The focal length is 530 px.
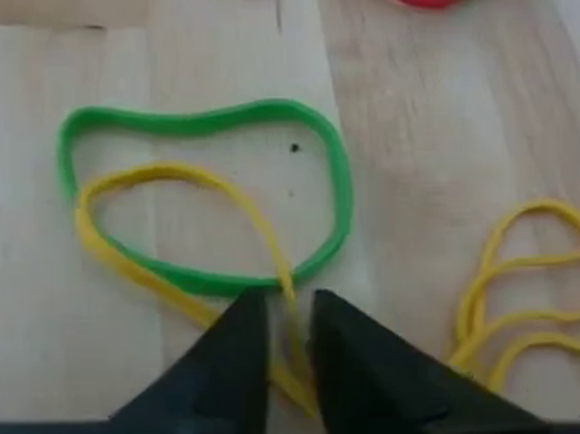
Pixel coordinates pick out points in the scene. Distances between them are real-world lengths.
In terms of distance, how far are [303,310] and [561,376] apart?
2.36 inches

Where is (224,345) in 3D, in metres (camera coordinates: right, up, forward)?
(-0.010, -0.019, 0.078)

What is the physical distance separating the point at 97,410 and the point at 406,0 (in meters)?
0.128

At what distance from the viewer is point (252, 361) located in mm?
73

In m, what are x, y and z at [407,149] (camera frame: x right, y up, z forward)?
(0.028, 0.017, 0.133)

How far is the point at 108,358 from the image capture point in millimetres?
100

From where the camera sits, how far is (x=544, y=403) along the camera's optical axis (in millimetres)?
118

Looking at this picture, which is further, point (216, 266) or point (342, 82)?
point (342, 82)

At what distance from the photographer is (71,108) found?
0.116 meters

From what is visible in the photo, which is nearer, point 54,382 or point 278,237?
point 54,382

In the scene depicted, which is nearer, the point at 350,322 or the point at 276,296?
the point at 350,322

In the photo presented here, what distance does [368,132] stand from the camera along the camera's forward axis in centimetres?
13.2

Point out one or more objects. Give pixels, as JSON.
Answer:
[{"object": "green band", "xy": [200, 201]}, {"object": "yellow rubber band", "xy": [182, 232]}]

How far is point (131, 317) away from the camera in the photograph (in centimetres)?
10.4

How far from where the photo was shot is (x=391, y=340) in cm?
8.3

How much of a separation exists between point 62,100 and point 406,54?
3.45 inches

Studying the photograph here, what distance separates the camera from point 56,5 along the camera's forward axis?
0.406ft

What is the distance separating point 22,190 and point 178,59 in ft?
0.158
